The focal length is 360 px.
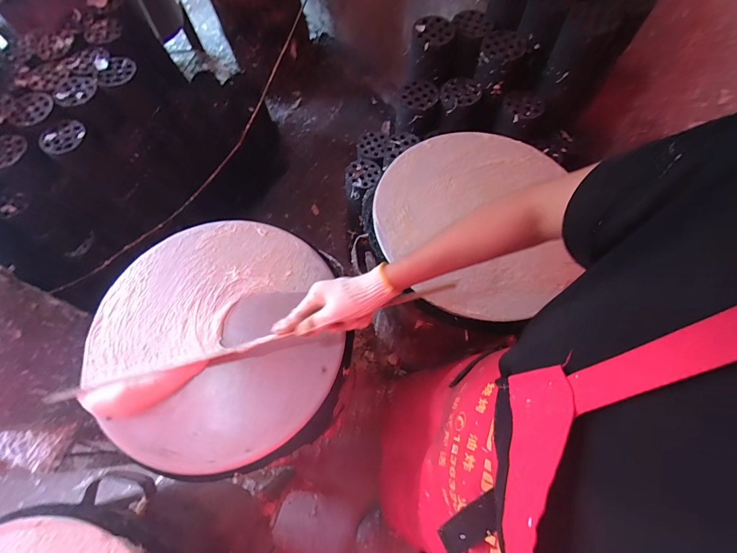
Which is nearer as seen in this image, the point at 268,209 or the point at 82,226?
the point at 82,226

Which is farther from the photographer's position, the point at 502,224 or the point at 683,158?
the point at 502,224

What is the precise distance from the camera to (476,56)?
896 millimetres

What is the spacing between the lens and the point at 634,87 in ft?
3.430

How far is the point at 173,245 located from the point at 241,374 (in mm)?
253

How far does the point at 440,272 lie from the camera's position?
0.452m

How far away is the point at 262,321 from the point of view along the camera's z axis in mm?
546

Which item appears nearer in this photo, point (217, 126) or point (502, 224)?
point (502, 224)

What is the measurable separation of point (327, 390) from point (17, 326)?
1.824ft

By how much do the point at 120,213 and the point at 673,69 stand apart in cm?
155.5

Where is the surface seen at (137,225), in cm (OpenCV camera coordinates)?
(-67.4, -14.8, 105.8)

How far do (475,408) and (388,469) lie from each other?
385mm

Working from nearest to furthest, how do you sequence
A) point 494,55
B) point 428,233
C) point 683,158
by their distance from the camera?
1. point 683,158
2. point 428,233
3. point 494,55

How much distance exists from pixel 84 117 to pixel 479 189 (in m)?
0.914

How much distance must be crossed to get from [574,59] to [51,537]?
1218mm

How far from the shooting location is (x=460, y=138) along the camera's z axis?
2.293 ft

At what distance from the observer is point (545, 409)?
251 millimetres

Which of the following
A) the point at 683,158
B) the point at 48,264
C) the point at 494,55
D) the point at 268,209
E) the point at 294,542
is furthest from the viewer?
the point at 268,209

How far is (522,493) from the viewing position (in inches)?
9.37

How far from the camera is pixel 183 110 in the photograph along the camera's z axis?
3.541 feet

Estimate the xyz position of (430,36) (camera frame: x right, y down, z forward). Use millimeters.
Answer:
(148, -573, 868)

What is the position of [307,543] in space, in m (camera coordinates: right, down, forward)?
(-0.187, 0.813, 1.104)

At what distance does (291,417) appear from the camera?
0.505 metres
